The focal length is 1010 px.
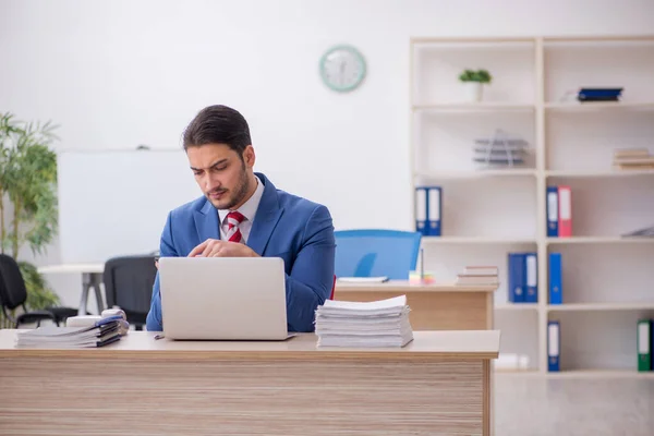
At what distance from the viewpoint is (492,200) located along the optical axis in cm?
712

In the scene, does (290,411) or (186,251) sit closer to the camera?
(290,411)

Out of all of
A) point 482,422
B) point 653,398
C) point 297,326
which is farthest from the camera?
point 653,398

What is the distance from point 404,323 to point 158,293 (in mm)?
822

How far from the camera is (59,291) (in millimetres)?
7430

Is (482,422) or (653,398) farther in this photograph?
(653,398)

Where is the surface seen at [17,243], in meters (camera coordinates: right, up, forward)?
(-2.23, -0.18, 7.29)

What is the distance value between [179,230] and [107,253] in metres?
3.72

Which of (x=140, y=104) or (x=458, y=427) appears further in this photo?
(x=140, y=104)

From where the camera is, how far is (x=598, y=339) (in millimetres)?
7070

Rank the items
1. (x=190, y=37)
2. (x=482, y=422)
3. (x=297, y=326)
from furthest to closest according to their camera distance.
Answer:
1. (x=190, y=37)
2. (x=297, y=326)
3. (x=482, y=422)

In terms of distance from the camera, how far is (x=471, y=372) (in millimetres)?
2656

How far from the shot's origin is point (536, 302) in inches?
271

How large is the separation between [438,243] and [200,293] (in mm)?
4482

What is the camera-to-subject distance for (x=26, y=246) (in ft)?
24.6

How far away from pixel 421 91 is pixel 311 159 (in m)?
0.91

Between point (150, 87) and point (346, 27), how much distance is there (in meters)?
1.46

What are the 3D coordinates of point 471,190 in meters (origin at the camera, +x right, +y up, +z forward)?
(1.02, 0.20, 7.12)

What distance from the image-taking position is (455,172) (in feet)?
22.5

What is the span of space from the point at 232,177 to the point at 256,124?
13.1ft

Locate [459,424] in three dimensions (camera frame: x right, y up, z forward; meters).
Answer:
(0.35, -0.55, 2.67)

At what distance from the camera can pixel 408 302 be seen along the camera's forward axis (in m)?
5.00

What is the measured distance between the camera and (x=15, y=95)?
7.36 meters
